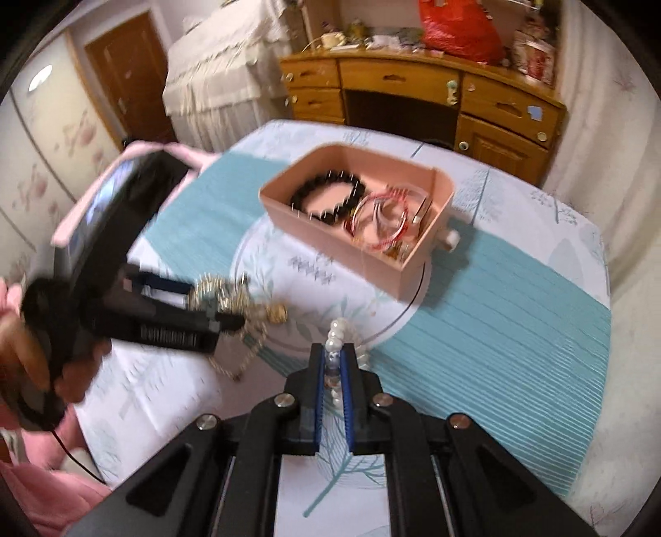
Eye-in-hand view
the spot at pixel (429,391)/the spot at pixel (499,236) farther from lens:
the spot at pixel (499,236)
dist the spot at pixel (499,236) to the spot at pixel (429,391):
0.181 metres
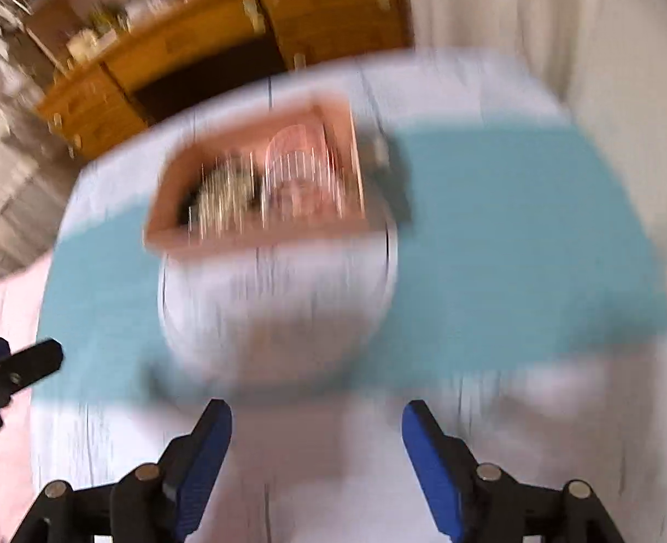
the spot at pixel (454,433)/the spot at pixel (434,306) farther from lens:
the spot at pixel (434,306)
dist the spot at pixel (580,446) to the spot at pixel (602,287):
0.116 metres
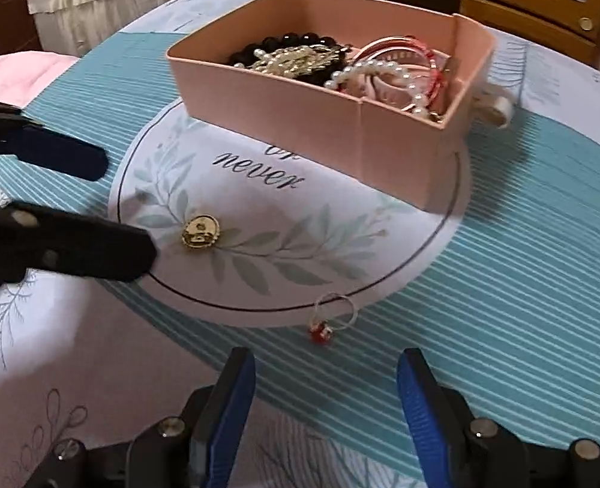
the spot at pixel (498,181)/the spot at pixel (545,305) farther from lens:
the spot at pixel (498,181)
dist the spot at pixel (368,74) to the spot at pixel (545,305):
0.157 metres
